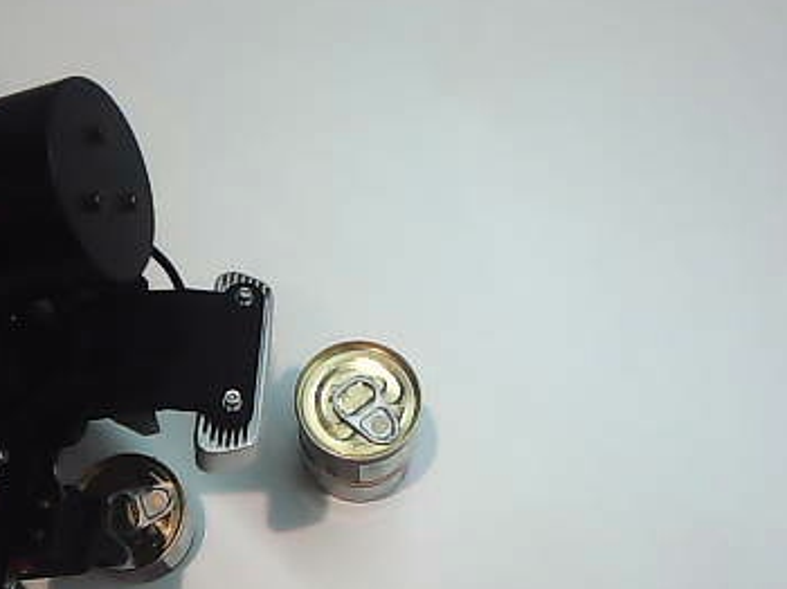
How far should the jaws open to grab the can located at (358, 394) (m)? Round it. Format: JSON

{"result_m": 0.05}

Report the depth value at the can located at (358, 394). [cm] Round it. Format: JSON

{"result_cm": 43}

